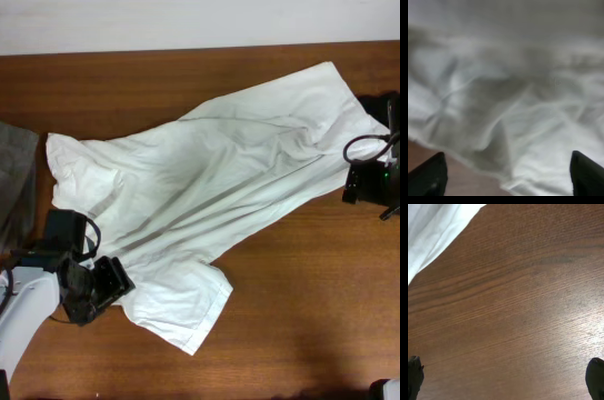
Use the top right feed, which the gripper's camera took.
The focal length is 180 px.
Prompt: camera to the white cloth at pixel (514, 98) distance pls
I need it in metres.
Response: 0.100

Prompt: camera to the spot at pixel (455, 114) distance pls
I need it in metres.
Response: 0.094

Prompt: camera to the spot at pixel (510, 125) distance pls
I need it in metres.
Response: 0.109

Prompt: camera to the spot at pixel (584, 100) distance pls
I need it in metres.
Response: 0.117

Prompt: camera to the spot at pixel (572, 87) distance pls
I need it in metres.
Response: 0.108

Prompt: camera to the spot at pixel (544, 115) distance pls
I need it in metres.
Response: 0.114

